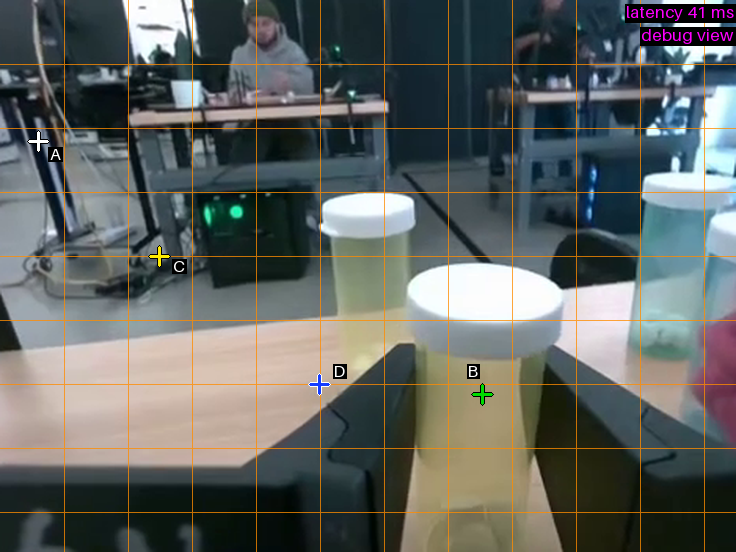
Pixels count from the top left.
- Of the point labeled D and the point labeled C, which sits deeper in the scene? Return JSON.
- {"answer": "point labeled C"}
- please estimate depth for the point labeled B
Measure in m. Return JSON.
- {"answer_m": 0.09}
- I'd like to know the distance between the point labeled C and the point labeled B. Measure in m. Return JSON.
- {"answer_m": 2.98}
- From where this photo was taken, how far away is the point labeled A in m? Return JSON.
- {"answer_m": 2.83}
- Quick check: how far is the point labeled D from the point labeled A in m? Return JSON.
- {"answer_m": 3.24}
